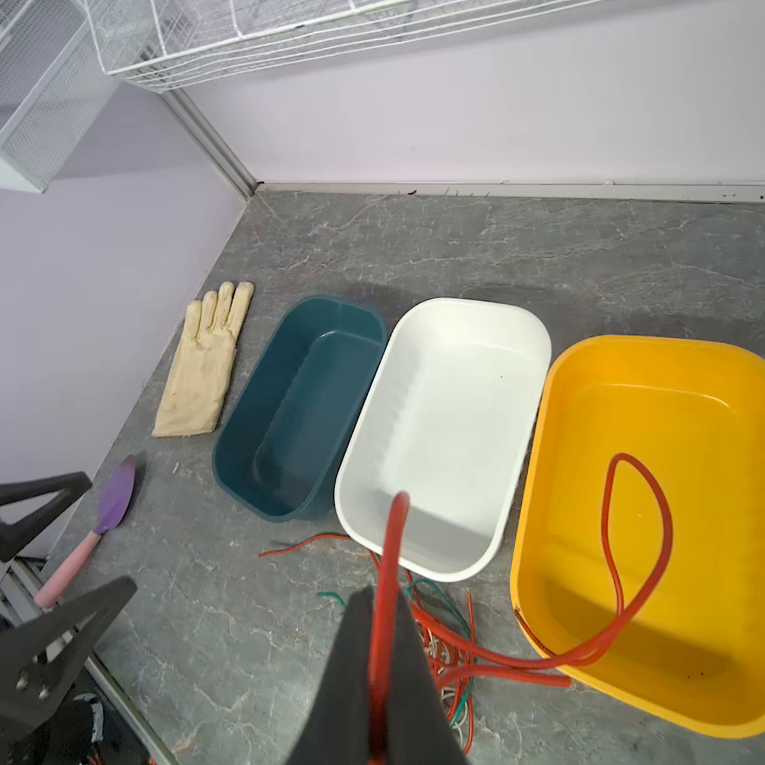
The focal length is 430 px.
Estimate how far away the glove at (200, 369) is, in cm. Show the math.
Real size ≈ 24.4 cm
Endpoints: (182, 436), (226, 282)
Size in the image = √((226 - 182)² + (436 - 282)²) = 160 px
Distance = focal length · real size / size in the image = 430 · 24.4 / 160 = 65.6 cm
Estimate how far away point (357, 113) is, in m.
0.60
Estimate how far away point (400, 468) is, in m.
0.47
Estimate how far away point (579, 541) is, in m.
0.37
